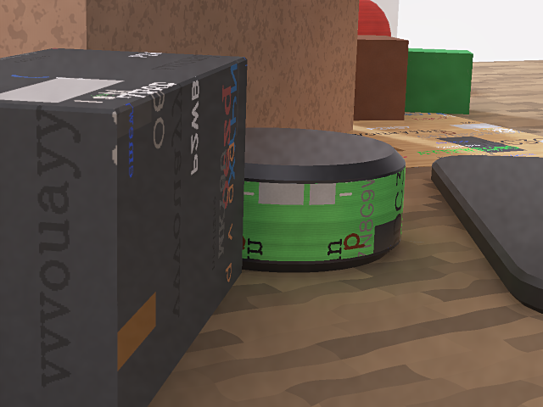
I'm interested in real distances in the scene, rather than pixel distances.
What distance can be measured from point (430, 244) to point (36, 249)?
199mm

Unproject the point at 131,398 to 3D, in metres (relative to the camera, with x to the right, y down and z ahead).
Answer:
(-0.029, 0.040, 0.212)

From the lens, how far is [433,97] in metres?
0.710

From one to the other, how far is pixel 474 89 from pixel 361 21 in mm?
111

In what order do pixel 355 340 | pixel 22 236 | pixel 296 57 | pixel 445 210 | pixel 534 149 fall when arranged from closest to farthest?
pixel 22 236
pixel 355 340
pixel 445 210
pixel 296 57
pixel 534 149

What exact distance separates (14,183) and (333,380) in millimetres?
92

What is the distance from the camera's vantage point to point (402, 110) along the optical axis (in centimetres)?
67.2

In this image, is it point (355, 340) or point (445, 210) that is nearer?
point (355, 340)

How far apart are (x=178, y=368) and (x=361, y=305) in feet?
0.233

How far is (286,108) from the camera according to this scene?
518 millimetres

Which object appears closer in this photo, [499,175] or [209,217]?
[209,217]

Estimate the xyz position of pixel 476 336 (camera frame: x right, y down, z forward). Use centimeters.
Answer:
(5.5, 3.6, 27.7)

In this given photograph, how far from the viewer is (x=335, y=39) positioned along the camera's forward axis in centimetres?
57.7

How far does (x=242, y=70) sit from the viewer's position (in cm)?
30.4

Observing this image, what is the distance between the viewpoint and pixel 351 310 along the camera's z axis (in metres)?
0.295

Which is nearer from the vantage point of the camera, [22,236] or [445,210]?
[22,236]

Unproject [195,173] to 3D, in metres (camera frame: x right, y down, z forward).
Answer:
(-0.019, -0.007, 0.254)

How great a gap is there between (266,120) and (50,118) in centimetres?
30.7

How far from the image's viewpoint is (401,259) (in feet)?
1.147

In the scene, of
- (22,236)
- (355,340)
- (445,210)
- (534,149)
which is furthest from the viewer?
(534,149)

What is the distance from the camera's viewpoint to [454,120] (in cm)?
67.9

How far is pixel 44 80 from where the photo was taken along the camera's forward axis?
0.231 metres

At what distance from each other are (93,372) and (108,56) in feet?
0.400
